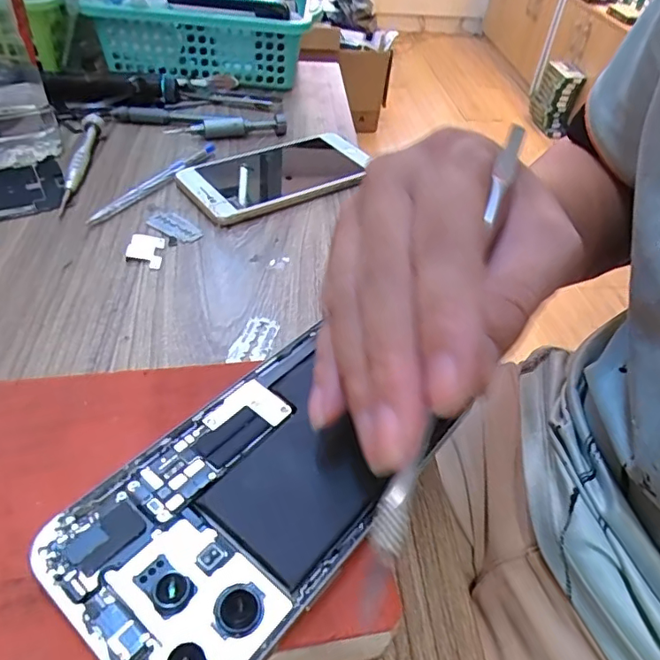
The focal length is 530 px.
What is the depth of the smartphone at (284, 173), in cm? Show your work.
Edge pixels: (192, 202), (364, 153)
True size across the line of sight ≈ 14.5 cm
Size in pixels = √((364 - 192)² + (202 - 153)²) = 179 px
Depth = focal length · true size / size in pixels = 530 · 14.5 / 179 = 42.9 cm
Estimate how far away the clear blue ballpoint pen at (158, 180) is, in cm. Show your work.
Edge pixels: (87, 224), (215, 146)
True size across the line of sight ≈ 11.5 cm
Size in pixels = √((215 - 87)² + (224 - 146)²) = 150 px
Depth = focal length · true size / size in pixels = 530 · 11.5 / 150 = 40.6 cm
